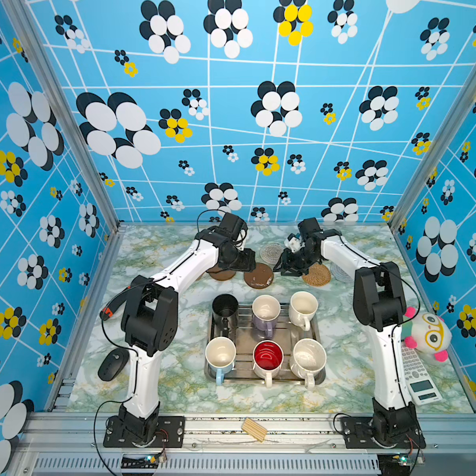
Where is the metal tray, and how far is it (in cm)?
(268, 343), 82.4 cm
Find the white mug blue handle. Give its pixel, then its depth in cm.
(220, 354), 87.5 cm
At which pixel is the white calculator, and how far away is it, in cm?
(414, 367), 84.1 cm
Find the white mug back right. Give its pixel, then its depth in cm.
(304, 301), 90.7 cm
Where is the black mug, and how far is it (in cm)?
(225, 308), 94.8 cm
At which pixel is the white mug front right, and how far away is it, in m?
(309, 357), 0.866 m
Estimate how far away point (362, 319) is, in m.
0.647
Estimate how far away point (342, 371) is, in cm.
85.1
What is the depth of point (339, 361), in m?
0.870
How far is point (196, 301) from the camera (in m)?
1.008
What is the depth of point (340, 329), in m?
0.933
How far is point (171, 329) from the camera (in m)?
0.560
